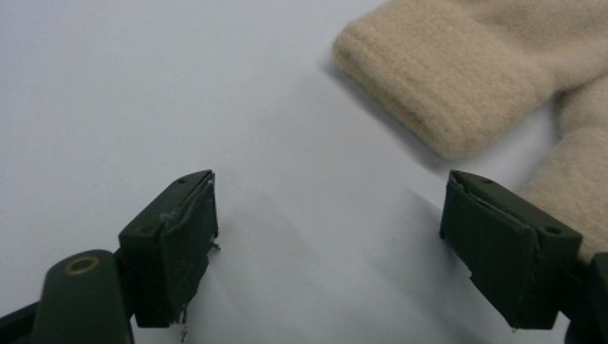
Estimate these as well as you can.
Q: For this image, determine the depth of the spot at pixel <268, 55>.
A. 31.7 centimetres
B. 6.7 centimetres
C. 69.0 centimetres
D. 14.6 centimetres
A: D
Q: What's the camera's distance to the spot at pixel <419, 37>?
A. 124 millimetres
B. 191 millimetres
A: A
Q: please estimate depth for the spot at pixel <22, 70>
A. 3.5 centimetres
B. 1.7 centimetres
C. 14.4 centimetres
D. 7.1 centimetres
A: C
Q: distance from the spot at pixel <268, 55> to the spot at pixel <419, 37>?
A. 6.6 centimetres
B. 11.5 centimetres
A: A
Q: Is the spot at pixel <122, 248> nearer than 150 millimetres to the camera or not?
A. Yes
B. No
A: A
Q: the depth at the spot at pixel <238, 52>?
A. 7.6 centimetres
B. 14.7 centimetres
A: B
